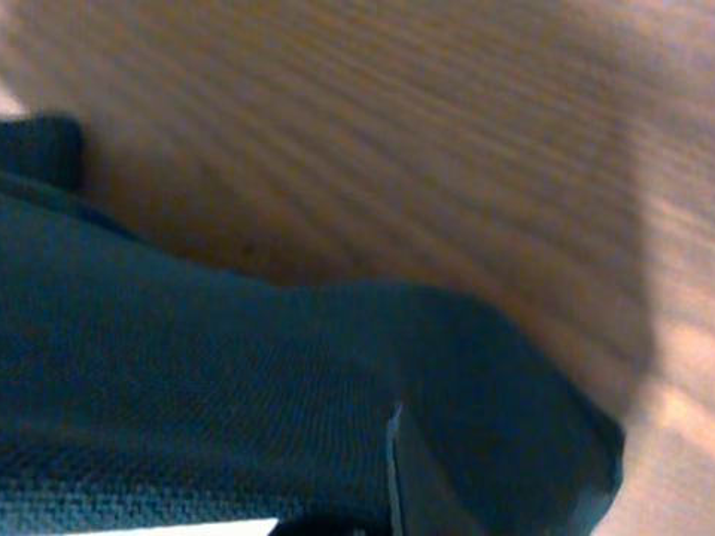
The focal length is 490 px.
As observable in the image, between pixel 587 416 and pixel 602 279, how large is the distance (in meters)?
0.060

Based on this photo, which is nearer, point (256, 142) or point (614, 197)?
point (614, 197)

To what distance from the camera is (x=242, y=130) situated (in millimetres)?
253

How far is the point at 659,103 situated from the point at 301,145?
0.160m

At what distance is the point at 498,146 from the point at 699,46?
0.086 m

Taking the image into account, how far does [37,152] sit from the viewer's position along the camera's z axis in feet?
0.923

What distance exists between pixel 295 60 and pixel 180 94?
0.226ft

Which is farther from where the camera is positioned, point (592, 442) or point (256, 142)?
point (256, 142)

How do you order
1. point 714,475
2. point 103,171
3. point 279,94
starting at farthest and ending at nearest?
point 103,171 > point 279,94 > point 714,475

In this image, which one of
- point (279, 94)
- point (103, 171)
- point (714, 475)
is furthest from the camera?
point (103, 171)

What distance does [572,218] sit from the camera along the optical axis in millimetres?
206

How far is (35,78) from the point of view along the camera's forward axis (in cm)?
29.3

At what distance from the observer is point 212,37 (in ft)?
0.838

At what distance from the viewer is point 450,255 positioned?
8.80 inches

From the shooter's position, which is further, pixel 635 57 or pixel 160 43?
pixel 160 43

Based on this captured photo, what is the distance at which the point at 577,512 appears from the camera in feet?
0.648

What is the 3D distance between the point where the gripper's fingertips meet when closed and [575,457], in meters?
0.147

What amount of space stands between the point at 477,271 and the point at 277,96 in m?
0.133

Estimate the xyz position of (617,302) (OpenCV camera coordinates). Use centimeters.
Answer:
(11.2, 1.5, 20.3)

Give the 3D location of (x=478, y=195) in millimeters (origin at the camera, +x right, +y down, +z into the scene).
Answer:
(55, -33, 218)

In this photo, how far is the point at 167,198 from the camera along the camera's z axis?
0.269 metres

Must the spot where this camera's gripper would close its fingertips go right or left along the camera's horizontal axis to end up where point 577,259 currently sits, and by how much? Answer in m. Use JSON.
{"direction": "right", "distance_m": 0.093}

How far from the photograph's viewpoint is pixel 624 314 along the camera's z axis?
20.2cm

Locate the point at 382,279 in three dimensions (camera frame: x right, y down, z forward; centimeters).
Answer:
(1.2, 0.5, 23.4)

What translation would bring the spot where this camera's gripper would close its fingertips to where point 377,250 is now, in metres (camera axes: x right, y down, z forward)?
(0.007, -0.043, 0.139)

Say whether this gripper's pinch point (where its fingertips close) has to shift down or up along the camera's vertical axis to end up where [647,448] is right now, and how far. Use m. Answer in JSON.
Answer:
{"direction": "down", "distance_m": 0.043}

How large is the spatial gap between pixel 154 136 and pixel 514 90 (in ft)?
0.628
